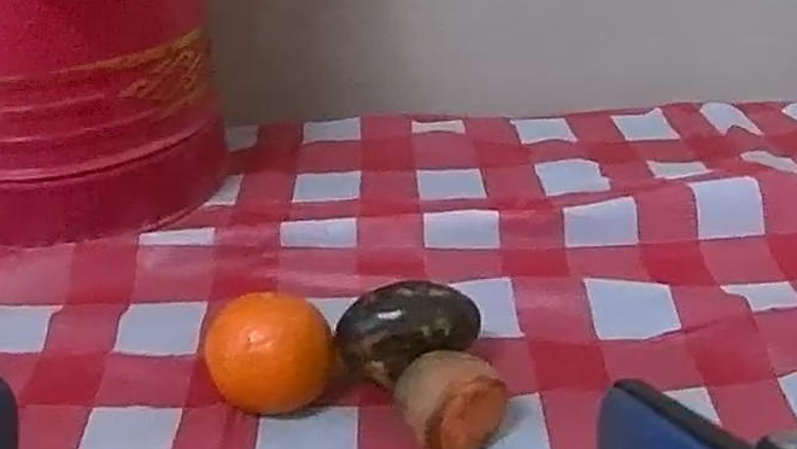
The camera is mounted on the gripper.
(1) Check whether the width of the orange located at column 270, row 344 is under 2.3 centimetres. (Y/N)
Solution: N
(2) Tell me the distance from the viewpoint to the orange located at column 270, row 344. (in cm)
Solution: 26.6 centimetres
